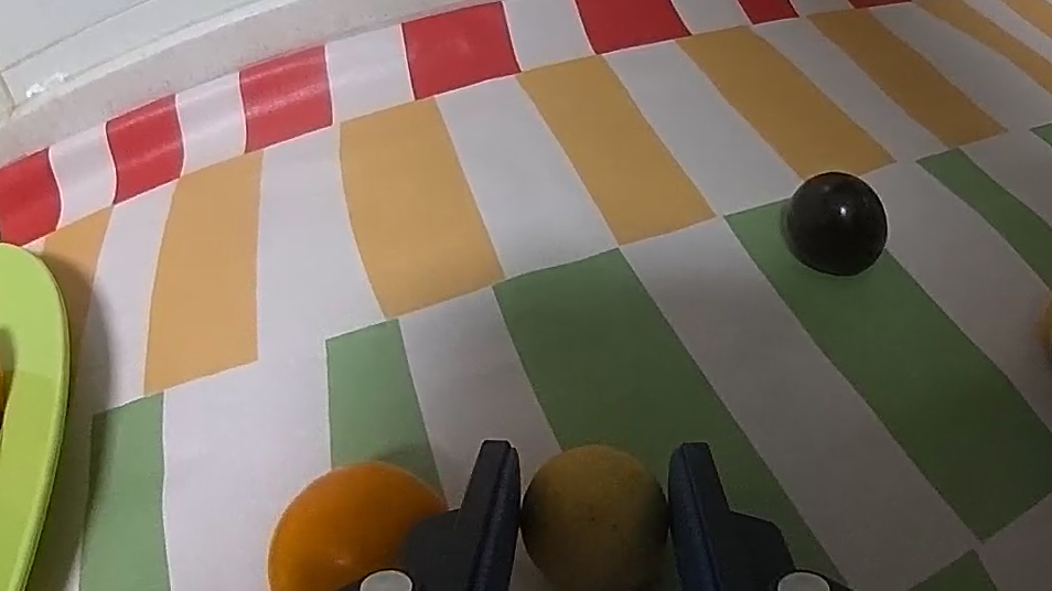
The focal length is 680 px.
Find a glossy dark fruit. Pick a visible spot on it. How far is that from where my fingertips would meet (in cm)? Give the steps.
Where the fingertips would meet: at (592, 467), depth ≈ 13.1 cm
Glossy dark fruit: at (835, 222), depth ≈ 16.6 cm
Forward = object depth − fingertip depth = 16.6 − 13.1 = 3.5 cm
Right of the fingertips ≈ 6.2 cm
Down from the fingertips ≈ -5.2 cm
Distance = √(forward² + right² + down²) = √(3.5² + 6.2² + (-5.2)²) = 8.8 cm
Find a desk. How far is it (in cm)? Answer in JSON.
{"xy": [933, 334], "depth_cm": 16.2}
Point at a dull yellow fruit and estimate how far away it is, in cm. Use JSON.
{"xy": [594, 519], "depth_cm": 11.0}
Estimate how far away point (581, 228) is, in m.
0.194
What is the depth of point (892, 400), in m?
0.149
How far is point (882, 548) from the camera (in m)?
0.125
